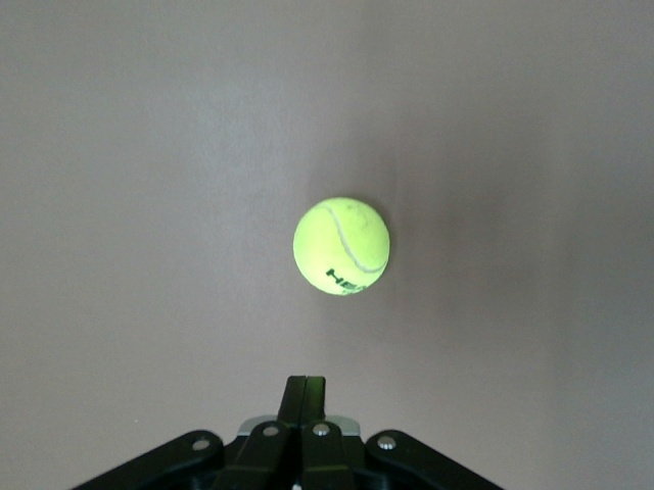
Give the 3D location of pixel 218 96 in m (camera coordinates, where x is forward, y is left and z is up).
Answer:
(0.285, 0.081, 0.111)

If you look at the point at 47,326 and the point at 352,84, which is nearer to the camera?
the point at 352,84

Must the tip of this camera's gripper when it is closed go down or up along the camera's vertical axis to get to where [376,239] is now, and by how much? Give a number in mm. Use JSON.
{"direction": "up", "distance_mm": 69}

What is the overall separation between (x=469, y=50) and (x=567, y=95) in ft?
0.256

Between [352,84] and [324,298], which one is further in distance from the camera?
[324,298]

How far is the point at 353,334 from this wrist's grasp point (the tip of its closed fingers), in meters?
0.154

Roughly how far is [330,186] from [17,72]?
24.0 cm

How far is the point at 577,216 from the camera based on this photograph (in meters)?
0.297

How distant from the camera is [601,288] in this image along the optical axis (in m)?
0.306

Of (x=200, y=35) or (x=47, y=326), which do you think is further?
(x=47, y=326)

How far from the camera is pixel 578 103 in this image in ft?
0.924

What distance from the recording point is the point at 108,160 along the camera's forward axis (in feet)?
0.965

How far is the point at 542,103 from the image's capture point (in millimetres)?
282

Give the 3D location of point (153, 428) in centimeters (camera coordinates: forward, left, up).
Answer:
(33.4, 15.0, -15.2)

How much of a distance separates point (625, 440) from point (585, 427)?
0.037m

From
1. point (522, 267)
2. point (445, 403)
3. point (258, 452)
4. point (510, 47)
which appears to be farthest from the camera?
point (445, 403)

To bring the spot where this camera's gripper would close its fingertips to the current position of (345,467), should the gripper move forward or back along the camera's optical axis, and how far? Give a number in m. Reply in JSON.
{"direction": "back", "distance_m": 0.070}

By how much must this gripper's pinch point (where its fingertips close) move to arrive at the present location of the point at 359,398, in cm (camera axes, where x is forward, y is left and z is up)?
(16.1, -3.4, -6.1)

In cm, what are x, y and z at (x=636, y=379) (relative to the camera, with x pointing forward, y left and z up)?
(32.0, -24.9, -10.6)

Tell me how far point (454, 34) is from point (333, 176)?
12.9 cm

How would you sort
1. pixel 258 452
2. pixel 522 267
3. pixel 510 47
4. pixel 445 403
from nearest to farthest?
pixel 258 452 < pixel 510 47 < pixel 522 267 < pixel 445 403

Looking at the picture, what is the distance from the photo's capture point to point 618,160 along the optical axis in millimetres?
289

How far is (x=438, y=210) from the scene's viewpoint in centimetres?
29.7

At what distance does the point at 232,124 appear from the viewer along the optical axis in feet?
0.945

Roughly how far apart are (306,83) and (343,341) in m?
0.198

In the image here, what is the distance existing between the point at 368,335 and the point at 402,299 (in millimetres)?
39

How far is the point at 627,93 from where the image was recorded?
0.280 m
